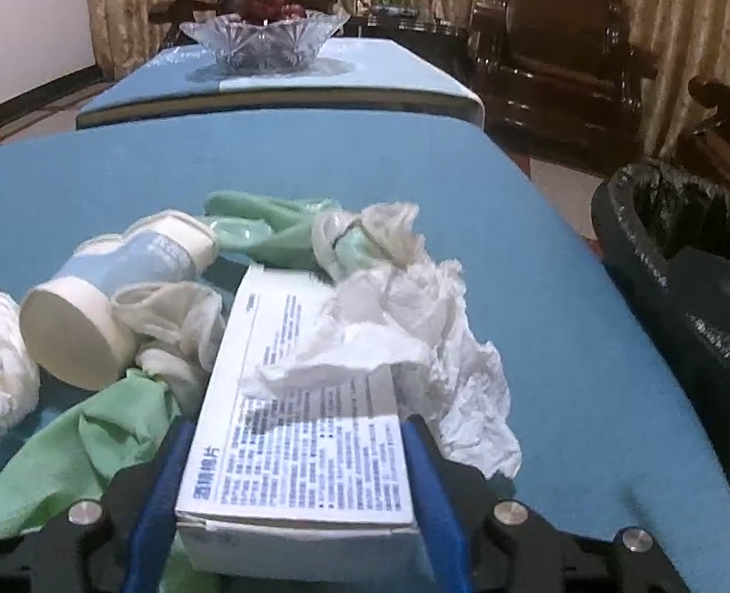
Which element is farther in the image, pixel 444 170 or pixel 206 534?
pixel 444 170

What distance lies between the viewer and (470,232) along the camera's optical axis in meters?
0.280

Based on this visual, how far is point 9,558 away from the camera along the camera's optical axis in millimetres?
51

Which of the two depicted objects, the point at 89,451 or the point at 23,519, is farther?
the point at 89,451

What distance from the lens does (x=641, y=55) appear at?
1446 millimetres

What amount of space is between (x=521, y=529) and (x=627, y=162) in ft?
6.901

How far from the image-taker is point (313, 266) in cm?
19.1

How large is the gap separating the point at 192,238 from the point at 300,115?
30.3 centimetres

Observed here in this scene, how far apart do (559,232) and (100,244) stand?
0.917ft

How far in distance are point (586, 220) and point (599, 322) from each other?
4.520 ft

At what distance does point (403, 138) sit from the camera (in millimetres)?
407

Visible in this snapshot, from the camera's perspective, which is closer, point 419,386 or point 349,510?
point 349,510

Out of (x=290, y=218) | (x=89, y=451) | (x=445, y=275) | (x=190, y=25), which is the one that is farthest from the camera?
(x=190, y=25)

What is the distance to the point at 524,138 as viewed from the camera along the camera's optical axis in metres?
1.880

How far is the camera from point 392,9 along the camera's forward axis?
1866mm

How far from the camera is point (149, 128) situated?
420 mm

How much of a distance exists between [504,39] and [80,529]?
7.163 feet

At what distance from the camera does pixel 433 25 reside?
182.9 cm

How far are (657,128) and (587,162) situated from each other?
0.942 meters

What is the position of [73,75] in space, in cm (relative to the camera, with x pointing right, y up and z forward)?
(-229.2, 186.2, 284.2)

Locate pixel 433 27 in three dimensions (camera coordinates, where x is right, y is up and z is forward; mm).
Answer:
(355, 1240, 1833)

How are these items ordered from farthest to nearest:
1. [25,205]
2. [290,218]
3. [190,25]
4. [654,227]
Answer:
[190,25]
[654,227]
[25,205]
[290,218]

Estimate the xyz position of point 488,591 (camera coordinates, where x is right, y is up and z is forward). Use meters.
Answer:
(0.022, -0.046, 0.060)
